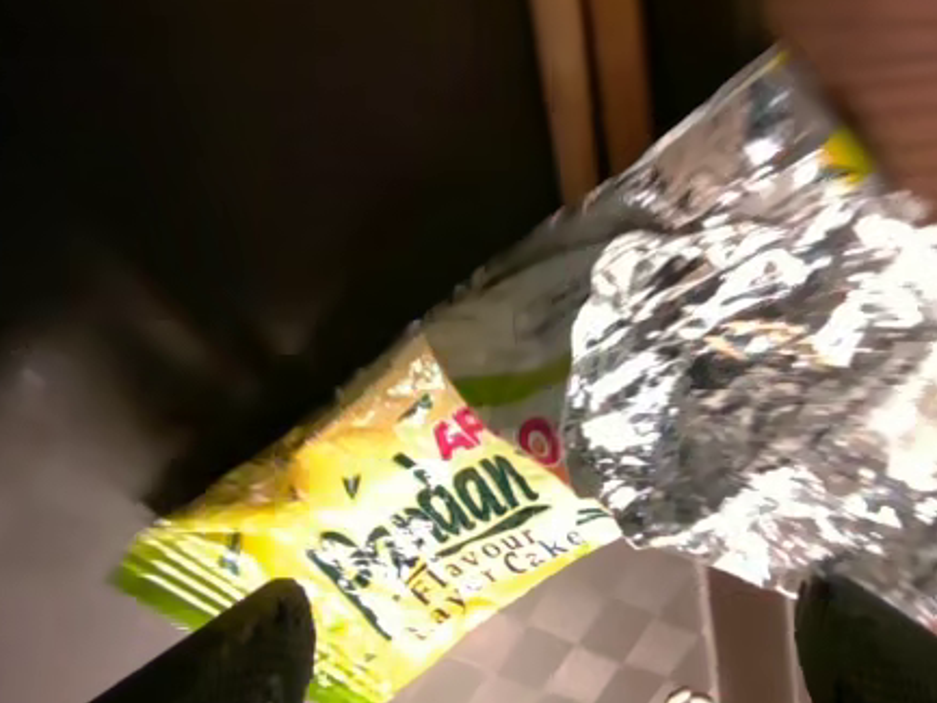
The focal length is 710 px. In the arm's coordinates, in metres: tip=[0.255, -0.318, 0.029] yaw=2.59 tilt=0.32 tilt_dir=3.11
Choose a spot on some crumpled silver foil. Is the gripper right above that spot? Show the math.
Crumpled silver foil: pixel (790, 386)
Going straight down, the gripper lands at: (522, 551)
Gap right in the image ≈ 0.040 m
Gap up in the image ≈ 0.026 m
Image right, in the arm's axes = (cos(yaw), sin(yaw)) = (cos(2.59), sin(2.59)) = (-0.852, 0.524)
Image up, in the arm's axes = (-sin(yaw), cos(yaw)) = (-0.524, -0.852)
Move = gap right × image right + gap up × image up = 0.040 × (-0.852, 0.524) + 0.026 × (-0.524, -0.852) = (-0.048, -0.001) m
Target = tip + move = (0.255, -0.318) + (-0.048, -0.001) = (0.207, -0.319) m
Distance to move = √((-0.048)² + (-0.001)²) = 0.048 m
Lined up (within 0.02 m)? 0.048 ≥ 0.02, so no
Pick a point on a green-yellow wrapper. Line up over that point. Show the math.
Green-yellow wrapper: pixel (379, 524)
Going straight down, the gripper lands at: (522, 551)
Gap right in the image ≈ -0.021 m
Gap up in the image ≈ 0.006 m
Image right, in the arm's axes = (cos(yaw), sin(yaw)) = (cos(2.59), sin(2.59)) = (-0.852, 0.524)
Image up, in the arm's axes = (-sin(yaw), cos(yaw)) = (-0.524, -0.852)
Move = gap right × image right + gap up × image up = -0.021 × (-0.852, 0.524) + 0.006 × (-0.524, -0.852) = (0.015, -0.016) m
Target = tip + move = (0.255, -0.318) + (0.015, -0.016) = (0.270, -0.334) m
Distance to move = √(0.015² + (-0.016)²) = 0.022 m
Already lined up (within 0.02 m)? 0.022 ≥ 0.02, so no
